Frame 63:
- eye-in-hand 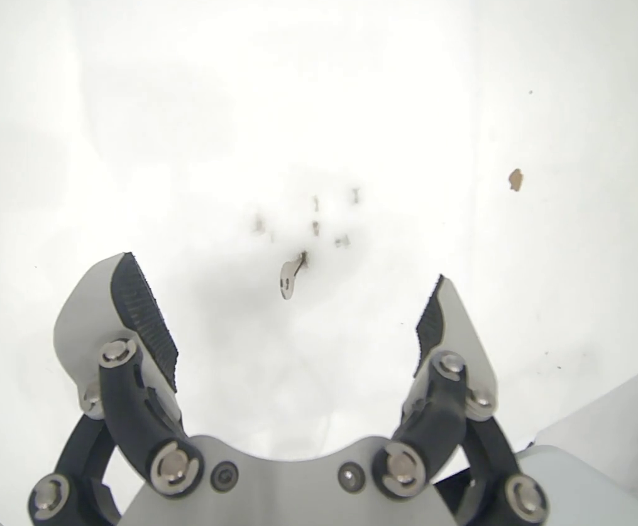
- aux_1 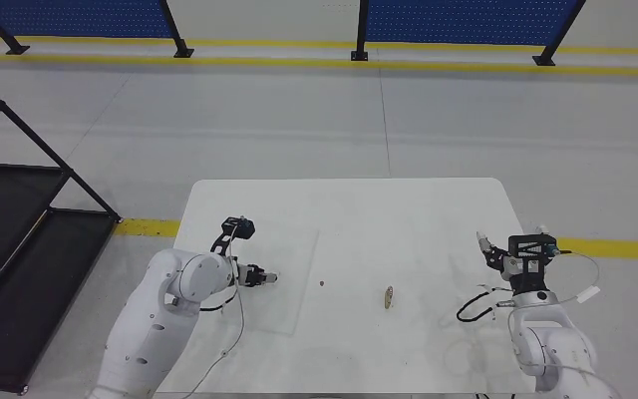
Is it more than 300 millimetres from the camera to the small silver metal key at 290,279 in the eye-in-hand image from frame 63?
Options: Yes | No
No
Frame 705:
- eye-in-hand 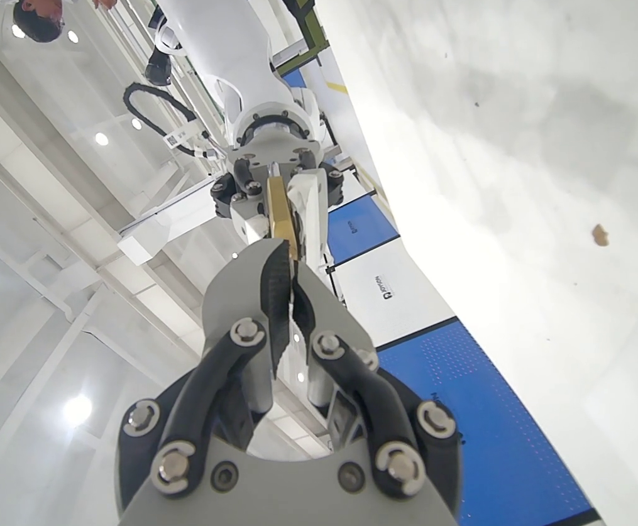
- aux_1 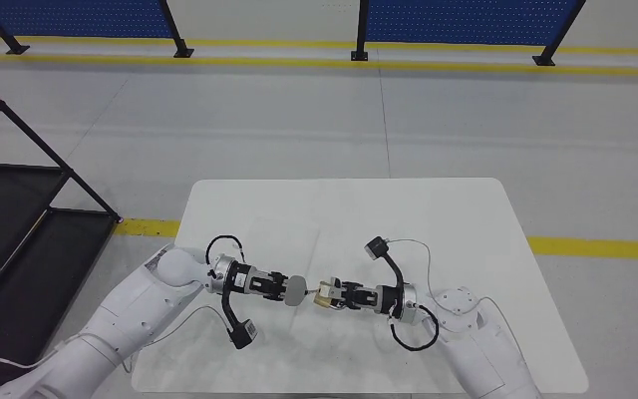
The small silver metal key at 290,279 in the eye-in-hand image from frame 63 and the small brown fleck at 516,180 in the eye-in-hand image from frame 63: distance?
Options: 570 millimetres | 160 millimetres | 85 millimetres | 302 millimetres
160 millimetres
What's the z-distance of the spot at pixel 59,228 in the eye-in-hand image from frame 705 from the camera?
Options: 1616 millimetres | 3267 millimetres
3267 millimetres
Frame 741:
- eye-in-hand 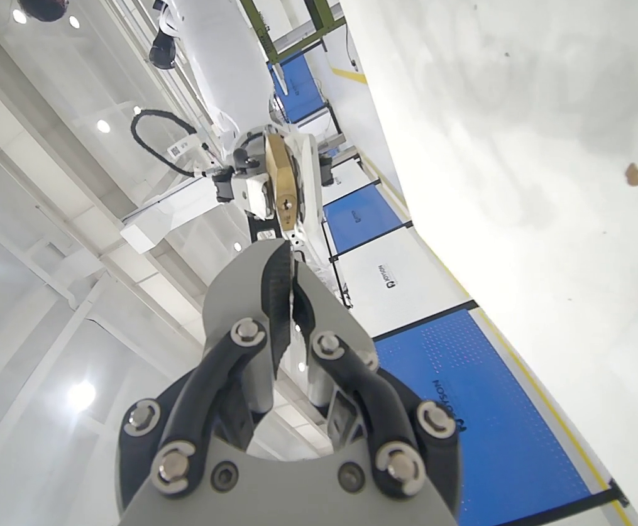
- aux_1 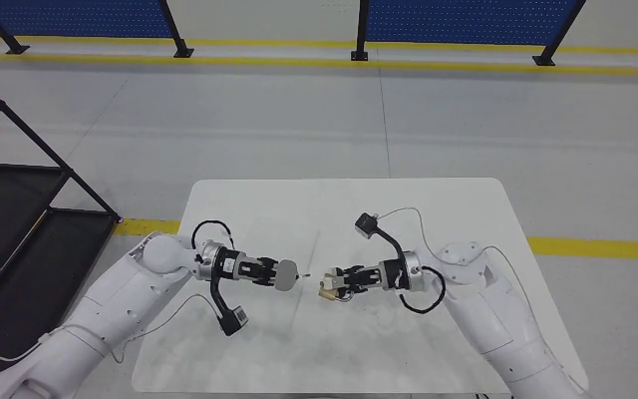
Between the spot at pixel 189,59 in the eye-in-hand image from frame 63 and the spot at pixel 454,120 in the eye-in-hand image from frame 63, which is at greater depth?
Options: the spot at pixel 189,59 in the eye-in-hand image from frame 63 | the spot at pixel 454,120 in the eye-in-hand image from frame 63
the spot at pixel 454,120 in the eye-in-hand image from frame 63
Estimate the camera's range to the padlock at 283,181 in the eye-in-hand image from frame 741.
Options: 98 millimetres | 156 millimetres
156 millimetres
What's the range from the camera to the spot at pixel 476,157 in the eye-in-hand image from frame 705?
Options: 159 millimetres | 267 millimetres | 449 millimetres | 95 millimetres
267 millimetres
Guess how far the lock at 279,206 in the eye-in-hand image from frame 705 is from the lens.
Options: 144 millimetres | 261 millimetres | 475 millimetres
144 millimetres
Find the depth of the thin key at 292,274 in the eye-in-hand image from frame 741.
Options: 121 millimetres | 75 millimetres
121 millimetres
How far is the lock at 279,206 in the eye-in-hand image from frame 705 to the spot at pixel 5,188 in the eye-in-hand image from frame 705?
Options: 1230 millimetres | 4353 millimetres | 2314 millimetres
4353 millimetres
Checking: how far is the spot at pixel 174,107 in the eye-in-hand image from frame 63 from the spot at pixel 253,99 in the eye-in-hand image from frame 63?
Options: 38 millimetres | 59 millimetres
38 millimetres
